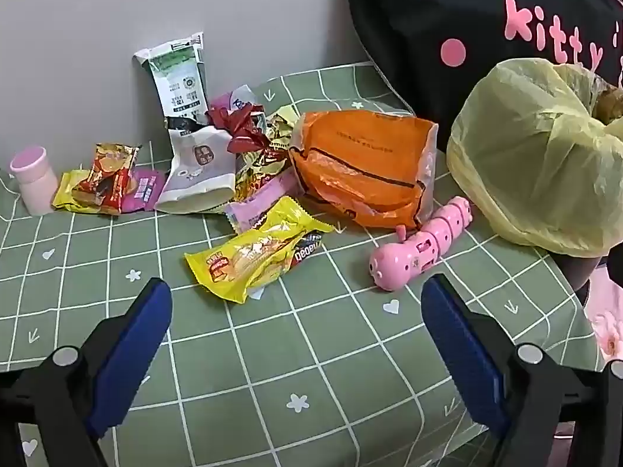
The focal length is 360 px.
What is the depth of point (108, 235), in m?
0.327
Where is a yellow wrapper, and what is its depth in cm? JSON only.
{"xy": [254, 257], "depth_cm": 29.4}
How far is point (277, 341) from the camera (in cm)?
24.4
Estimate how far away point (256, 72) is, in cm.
44.9
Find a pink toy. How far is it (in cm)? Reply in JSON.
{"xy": [423, 246], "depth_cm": 28.2}
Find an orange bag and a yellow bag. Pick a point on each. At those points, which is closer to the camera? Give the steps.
Orange bag: pixel (364, 172), depth ≈ 34.5 cm
Yellow bag: pixel (551, 161), depth ≈ 26.8 cm
Depths: 26.8 < 34.5
Closer to the camera: yellow bag
